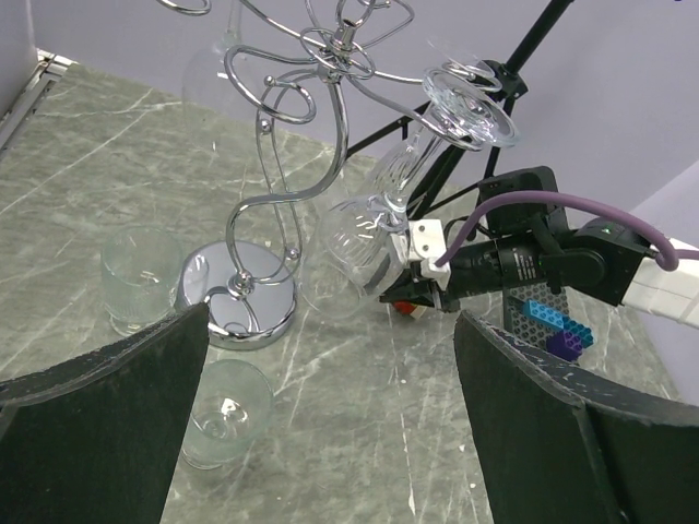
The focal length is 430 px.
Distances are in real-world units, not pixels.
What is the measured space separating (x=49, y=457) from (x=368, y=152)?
0.786 meters

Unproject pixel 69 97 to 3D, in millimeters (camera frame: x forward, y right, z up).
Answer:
(602, -397, 238)

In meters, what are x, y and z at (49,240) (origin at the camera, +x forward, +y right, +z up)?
(0.469, -0.331, 0.027)

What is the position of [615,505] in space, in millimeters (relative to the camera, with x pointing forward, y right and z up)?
(63, 40, -36)

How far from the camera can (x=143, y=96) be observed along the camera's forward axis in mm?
664

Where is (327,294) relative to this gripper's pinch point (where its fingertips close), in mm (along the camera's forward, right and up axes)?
(428, -22, -22)

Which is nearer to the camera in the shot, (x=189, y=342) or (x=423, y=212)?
(x=189, y=342)

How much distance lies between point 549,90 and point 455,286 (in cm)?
50.0

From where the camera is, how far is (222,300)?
0.491 m

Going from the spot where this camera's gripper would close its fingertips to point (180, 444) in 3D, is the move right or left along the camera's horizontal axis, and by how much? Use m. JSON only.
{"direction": "left", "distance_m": 0.043}

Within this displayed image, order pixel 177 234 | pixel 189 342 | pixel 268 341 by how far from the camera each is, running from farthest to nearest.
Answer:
1. pixel 177 234
2. pixel 268 341
3. pixel 189 342

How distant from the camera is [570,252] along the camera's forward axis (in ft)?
1.278

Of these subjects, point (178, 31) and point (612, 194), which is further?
point (612, 194)

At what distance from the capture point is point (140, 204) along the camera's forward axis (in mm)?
545

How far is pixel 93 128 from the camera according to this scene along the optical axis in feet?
1.923

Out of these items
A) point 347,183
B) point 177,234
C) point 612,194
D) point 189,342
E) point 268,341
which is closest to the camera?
point 189,342

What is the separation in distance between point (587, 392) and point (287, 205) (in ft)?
1.958

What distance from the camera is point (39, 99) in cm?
58.4

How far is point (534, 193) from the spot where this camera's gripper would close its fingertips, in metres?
0.303

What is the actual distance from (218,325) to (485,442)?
40.5 cm

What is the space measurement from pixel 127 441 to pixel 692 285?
41.7cm

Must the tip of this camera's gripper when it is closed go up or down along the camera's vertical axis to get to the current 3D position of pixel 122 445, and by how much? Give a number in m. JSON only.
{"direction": "down", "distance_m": 0.022}

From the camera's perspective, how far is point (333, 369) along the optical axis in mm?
518

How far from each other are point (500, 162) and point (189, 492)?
30.51 inches

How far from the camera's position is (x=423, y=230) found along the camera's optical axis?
1.344 ft

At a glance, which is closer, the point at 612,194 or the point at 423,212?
the point at 423,212

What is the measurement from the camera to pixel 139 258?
401 millimetres
